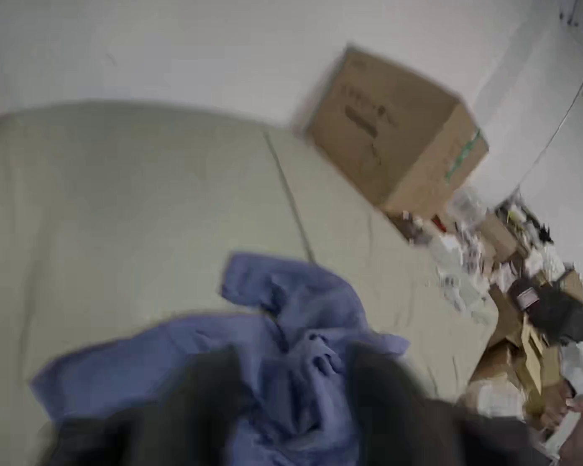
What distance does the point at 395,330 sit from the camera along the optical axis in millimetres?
413

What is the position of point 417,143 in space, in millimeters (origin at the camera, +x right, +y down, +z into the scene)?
(405, -297, 672)

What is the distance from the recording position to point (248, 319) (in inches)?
10.88

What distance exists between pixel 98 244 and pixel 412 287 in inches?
26.46

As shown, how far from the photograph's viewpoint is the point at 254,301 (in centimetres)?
34.3

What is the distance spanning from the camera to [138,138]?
1.799ft

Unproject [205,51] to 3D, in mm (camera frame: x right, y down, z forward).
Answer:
(-305, -661, 665)

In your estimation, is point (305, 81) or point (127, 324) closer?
point (127, 324)

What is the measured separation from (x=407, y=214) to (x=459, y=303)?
0.41m

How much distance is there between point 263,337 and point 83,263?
292 mm

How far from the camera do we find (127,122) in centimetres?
59.5

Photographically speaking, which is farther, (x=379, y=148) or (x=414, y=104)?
(x=379, y=148)

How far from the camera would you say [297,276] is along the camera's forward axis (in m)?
0.36

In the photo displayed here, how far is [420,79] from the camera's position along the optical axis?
0.62 metres

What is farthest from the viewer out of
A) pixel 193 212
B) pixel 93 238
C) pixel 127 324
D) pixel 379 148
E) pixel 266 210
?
pixel 379 148

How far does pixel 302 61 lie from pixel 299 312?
1.00 m

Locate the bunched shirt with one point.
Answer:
(152, 369)

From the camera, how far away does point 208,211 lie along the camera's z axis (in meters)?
0.45
